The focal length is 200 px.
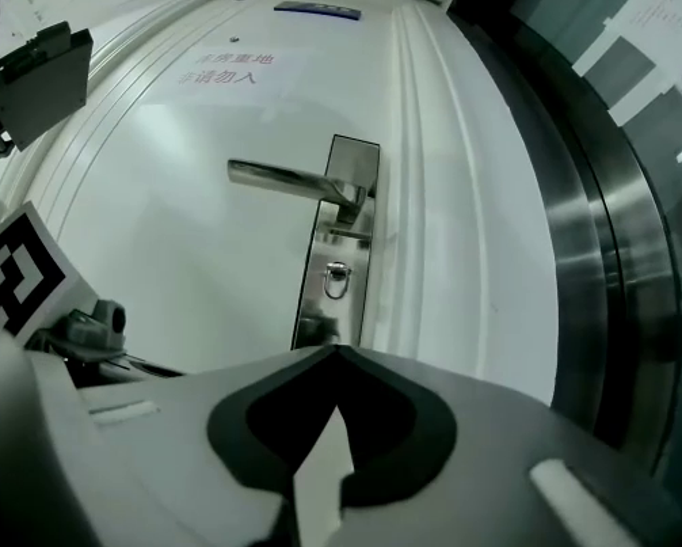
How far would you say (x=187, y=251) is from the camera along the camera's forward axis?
0.207 m

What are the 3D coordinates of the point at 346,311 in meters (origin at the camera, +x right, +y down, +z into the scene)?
(0.005, 0.039, 0.211)

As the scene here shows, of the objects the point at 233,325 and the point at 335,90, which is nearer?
the point at 233,325

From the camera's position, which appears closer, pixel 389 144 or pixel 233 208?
pixel 233 208

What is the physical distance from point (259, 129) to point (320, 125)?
0.092 meters

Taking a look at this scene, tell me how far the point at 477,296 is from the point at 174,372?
1.107 ft

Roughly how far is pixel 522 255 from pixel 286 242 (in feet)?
0.995

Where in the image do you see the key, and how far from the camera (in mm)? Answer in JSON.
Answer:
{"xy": [339, 280], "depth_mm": 214}

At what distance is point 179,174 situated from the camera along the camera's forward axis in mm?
216

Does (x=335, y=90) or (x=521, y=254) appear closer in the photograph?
(x=521, y=254)

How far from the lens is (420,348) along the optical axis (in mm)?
186

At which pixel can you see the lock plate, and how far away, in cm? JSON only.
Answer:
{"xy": [336, 243], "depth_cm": 21.9}

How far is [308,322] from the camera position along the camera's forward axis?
0.205 meters

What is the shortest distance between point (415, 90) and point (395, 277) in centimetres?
32.3

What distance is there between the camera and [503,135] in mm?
260

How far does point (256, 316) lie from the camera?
0.210 metres

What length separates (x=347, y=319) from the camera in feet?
0.688

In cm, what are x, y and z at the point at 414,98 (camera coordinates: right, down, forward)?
(12.0, -28.1, 24.8)

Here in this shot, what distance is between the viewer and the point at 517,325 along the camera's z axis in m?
0.198

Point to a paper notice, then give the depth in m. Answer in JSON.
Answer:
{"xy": [233, 72], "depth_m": 0.253}
